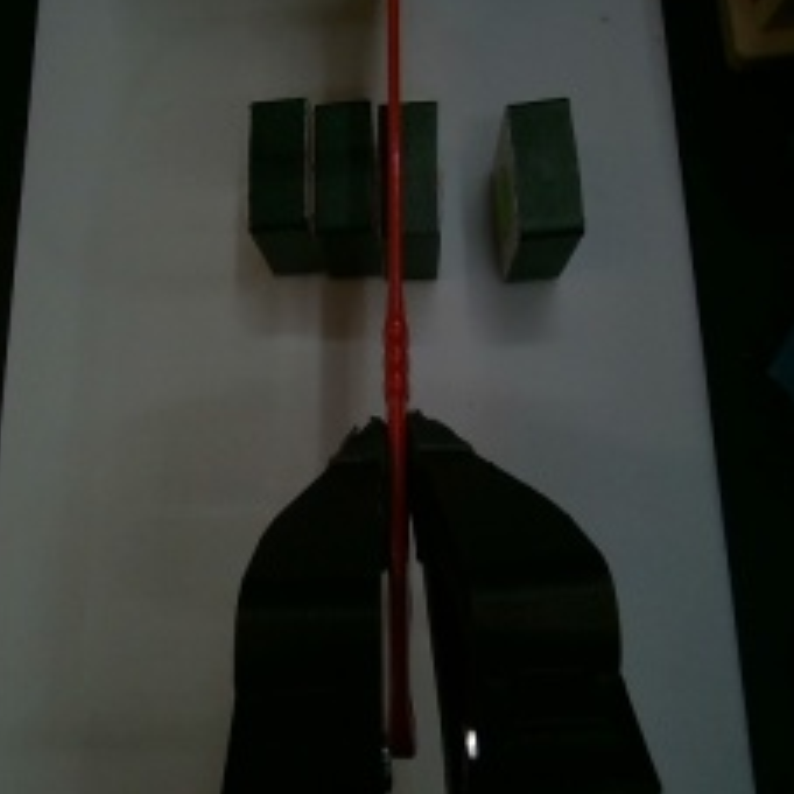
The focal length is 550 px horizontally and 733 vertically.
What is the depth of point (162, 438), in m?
0.185
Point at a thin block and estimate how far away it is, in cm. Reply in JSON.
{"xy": [278, 145], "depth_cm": 16.3}
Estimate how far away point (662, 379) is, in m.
0.174
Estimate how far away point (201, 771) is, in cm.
16.7
